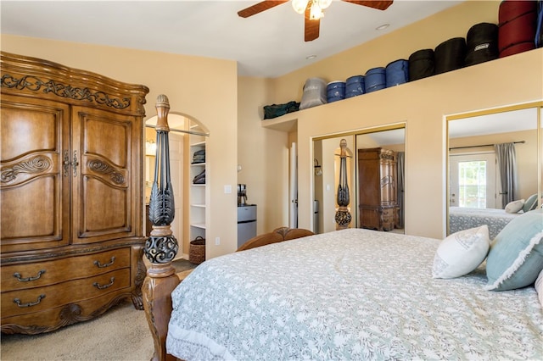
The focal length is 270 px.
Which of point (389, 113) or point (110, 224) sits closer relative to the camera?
point (110, 224)

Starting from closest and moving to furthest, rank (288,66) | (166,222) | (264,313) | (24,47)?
(264,313), (166,222), (24,47), (288,66)

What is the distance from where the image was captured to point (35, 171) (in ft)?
6.89

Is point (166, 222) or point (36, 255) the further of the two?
point (36, 255)

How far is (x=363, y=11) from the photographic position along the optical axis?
9.54ft

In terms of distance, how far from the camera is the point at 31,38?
2986mm

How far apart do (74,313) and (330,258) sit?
2.22m

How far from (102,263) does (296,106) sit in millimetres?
3473

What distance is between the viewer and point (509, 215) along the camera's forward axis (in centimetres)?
242

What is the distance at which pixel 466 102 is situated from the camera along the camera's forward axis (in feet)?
8.68

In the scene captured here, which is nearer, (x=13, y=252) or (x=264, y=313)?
(x=264, y=313)

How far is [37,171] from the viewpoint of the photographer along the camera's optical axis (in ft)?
6.92

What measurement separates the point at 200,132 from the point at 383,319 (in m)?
3.61

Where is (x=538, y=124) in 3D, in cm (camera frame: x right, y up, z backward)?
(234, 49, -234)

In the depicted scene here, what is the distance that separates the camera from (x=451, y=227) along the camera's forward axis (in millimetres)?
2807

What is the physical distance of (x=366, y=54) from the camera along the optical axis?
3719mm

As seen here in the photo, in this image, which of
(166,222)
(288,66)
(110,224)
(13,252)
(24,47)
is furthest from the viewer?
(288,66)

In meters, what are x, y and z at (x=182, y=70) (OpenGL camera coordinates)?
(-1.23, 1.53, -3.73)

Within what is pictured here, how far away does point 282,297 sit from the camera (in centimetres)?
105

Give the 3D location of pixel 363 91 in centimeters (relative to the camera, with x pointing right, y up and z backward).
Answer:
(122, 118, -355)

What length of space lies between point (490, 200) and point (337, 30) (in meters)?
2.56

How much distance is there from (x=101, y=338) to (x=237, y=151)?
3185 millimetres

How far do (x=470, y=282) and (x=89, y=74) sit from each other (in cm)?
305
